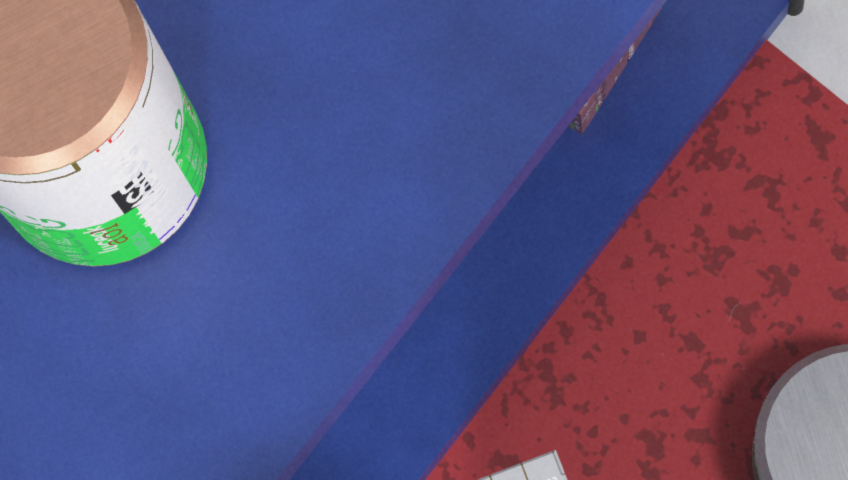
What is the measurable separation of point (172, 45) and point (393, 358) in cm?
21.7

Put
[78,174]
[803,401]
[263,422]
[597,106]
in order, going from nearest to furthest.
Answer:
[78,174]
[263,422]
[803,401]
[597,106]

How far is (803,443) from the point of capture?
0.96 meters

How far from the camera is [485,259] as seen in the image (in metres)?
1.01

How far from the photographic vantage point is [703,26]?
103.4 centimetres

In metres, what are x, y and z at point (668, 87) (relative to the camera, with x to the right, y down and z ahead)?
(0.105, -0.066, 1.028)

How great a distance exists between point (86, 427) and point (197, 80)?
0.13m

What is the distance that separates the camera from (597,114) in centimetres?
102.7

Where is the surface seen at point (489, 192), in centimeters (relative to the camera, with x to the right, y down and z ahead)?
(2.2, -1.6, 81.4)

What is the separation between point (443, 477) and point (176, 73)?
24.7cm

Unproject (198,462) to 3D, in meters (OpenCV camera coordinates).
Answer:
(-0.075, 0.074, 0.796)

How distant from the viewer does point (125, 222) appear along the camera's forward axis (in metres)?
0.78

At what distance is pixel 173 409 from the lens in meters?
0.80

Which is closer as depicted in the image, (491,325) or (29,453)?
(29,453)

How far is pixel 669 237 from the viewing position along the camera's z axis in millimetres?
1022

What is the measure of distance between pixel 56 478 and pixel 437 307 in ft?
0.83

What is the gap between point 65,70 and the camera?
72.1cm

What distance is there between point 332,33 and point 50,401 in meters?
0.16

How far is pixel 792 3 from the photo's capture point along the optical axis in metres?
1.03

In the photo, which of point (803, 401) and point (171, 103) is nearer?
point (171, 103)

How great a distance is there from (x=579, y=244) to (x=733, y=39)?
0.372 feet

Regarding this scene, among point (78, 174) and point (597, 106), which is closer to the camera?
point (78, 174)

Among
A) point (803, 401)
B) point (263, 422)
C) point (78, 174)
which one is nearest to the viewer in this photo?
point (78, 174)
